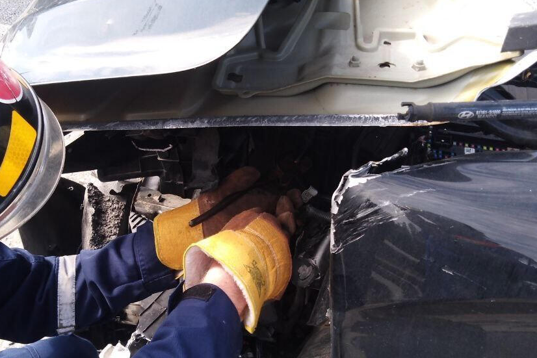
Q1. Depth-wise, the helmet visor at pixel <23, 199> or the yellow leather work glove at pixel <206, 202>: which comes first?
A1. The helmet visor.

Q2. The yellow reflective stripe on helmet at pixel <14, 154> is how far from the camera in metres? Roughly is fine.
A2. 1.1 metres.

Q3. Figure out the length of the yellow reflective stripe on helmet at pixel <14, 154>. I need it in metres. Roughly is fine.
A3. 0.1 metres.

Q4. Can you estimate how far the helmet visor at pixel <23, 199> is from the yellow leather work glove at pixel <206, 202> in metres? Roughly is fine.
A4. 0.4 metres.

